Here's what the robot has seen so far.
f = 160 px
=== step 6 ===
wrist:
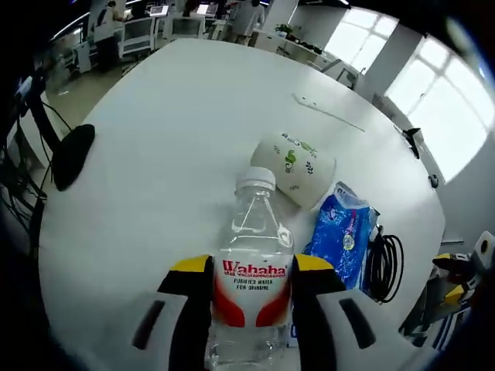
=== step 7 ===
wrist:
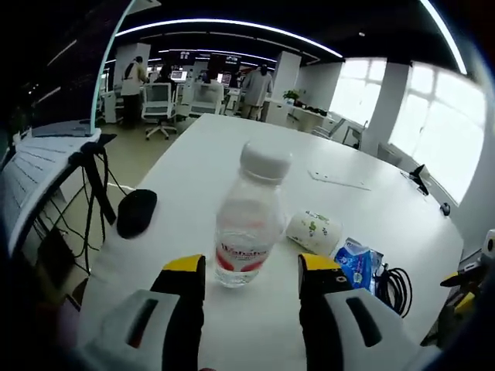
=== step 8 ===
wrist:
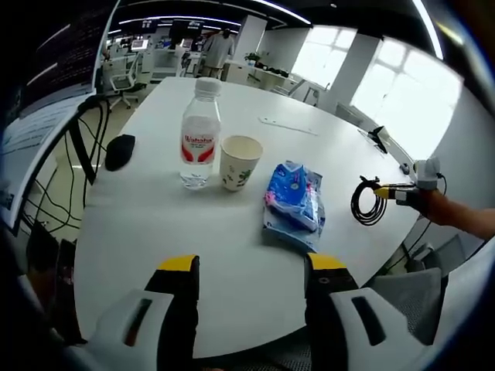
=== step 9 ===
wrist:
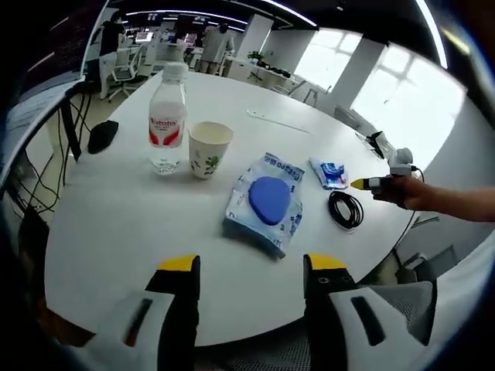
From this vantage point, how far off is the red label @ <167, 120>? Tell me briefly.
I'd say 176 mm.
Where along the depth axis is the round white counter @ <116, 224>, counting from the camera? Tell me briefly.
Its depth is about 164 mm.
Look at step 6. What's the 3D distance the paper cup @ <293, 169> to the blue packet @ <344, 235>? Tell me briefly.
That's roughly 100 mm.
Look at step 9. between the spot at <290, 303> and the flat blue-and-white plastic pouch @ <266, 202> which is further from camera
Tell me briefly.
The flat blue-and-white plastic pouch @ <266, 202> sits farther back.
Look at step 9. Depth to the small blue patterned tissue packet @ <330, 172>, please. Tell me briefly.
It's roughly 433 mm from the lens.
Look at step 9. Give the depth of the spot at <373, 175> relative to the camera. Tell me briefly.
Approximately 688 mm.
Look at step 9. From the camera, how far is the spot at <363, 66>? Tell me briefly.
Roughly 1951 mm from the viewpoint.
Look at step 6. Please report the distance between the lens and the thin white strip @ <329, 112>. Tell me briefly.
I'd estimate 392 mm.
